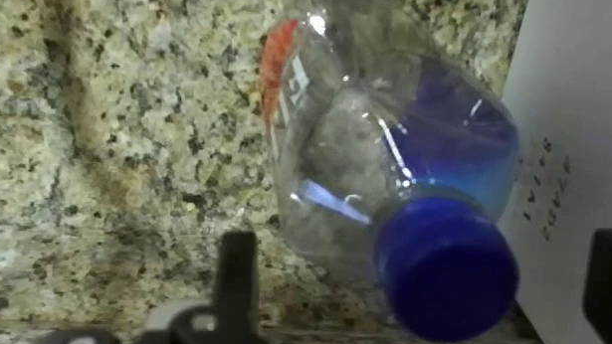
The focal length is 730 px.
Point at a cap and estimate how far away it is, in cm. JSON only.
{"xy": [447, 268], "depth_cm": 16.1}
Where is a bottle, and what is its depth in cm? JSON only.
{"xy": [394, 142], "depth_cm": 18.8}
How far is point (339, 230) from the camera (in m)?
0.19
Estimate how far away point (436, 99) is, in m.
0.20
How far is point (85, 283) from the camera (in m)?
0.30
